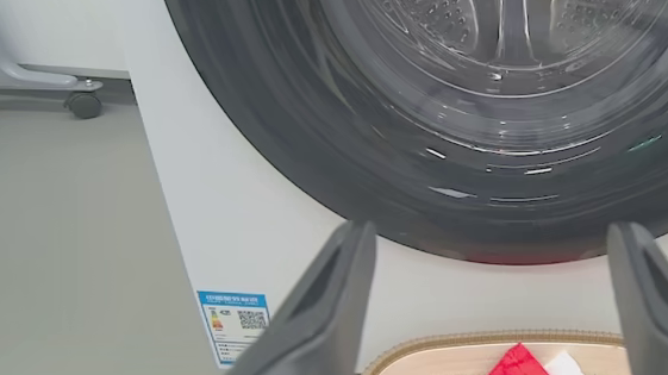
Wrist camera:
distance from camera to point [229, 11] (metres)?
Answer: 0.407
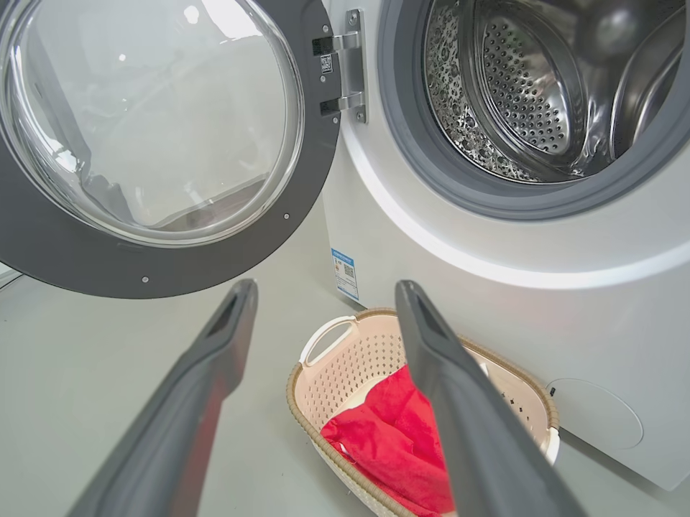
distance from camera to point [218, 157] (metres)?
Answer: 0.375
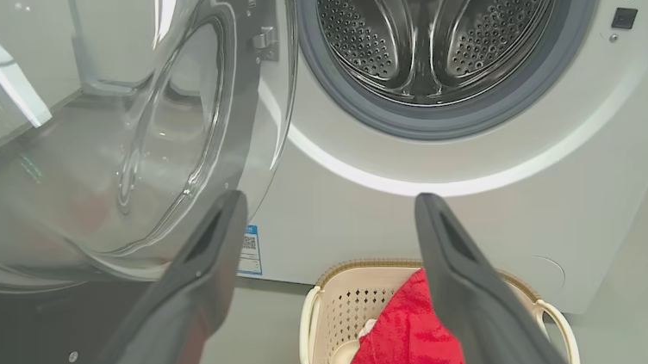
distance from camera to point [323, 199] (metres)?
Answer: 0.557
